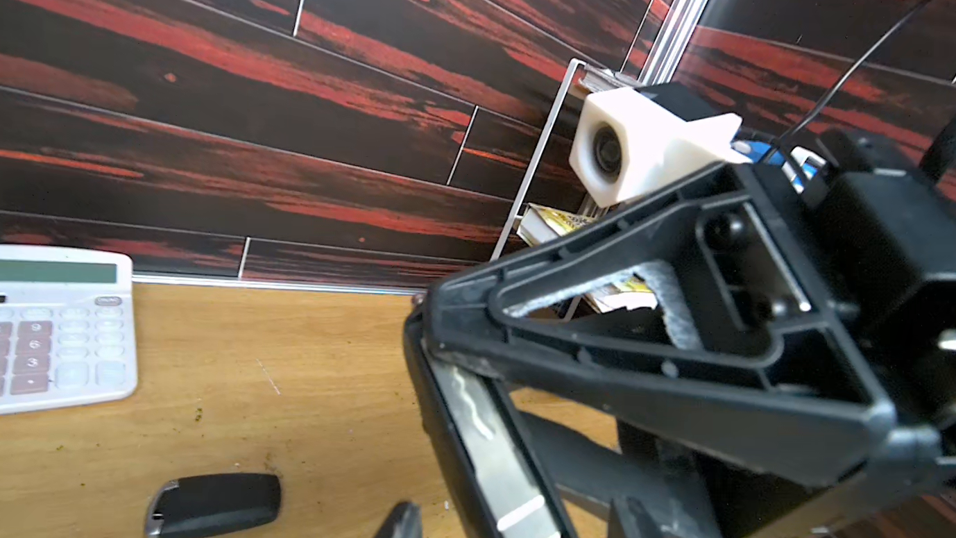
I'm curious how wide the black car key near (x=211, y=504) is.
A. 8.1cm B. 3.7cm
B. 3.7cm
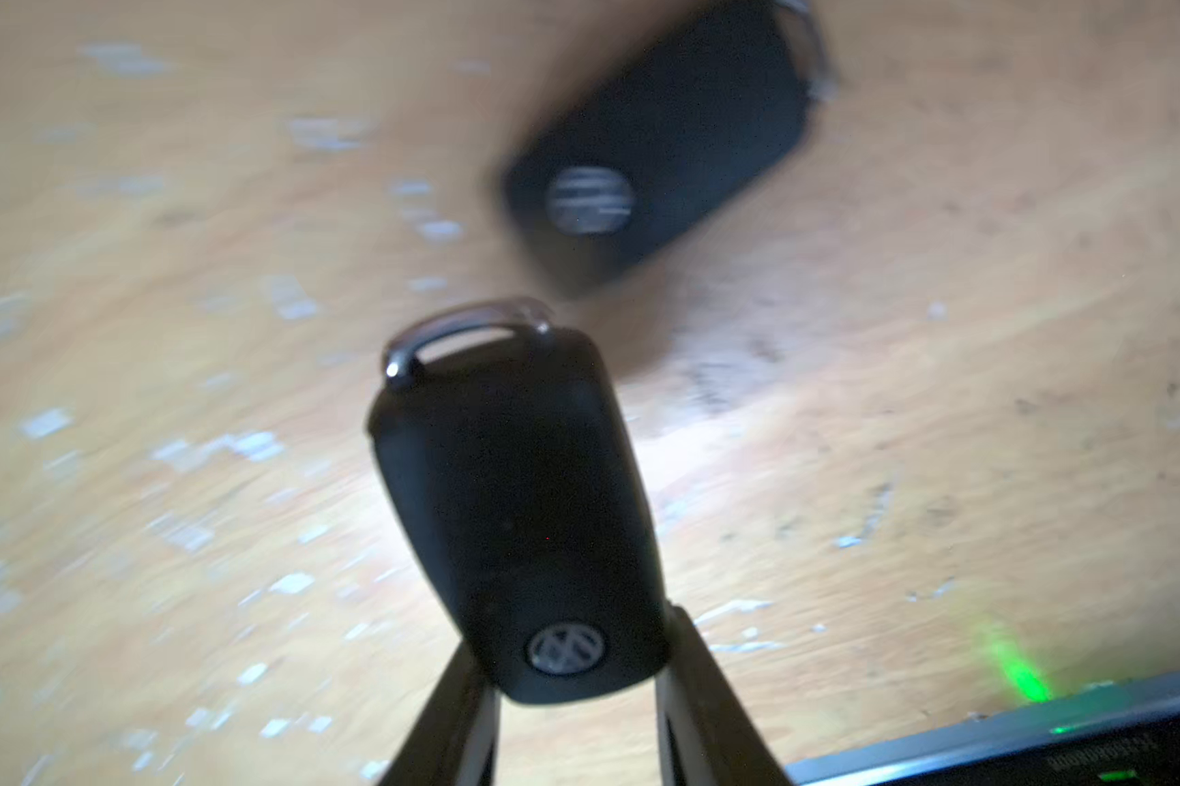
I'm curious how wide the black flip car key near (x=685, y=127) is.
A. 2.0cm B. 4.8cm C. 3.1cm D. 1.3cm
C. 3.1cm
